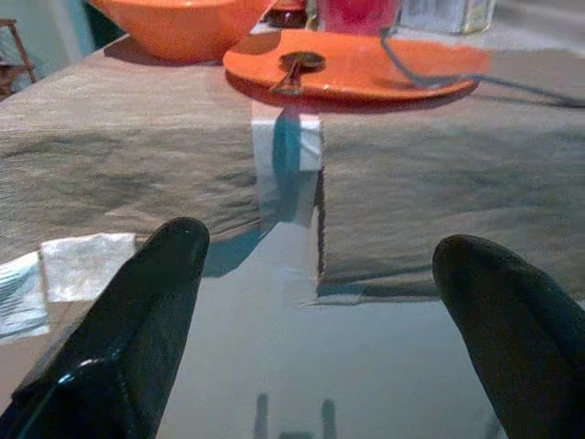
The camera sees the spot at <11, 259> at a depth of 10.3 inches.
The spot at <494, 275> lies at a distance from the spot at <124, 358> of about 2.8 inches.
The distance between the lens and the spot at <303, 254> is 13.1 inches.
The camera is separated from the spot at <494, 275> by 3.1 inches.
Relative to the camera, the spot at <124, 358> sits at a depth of 2.2 inches.
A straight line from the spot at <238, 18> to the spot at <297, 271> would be 9.2 inches long.
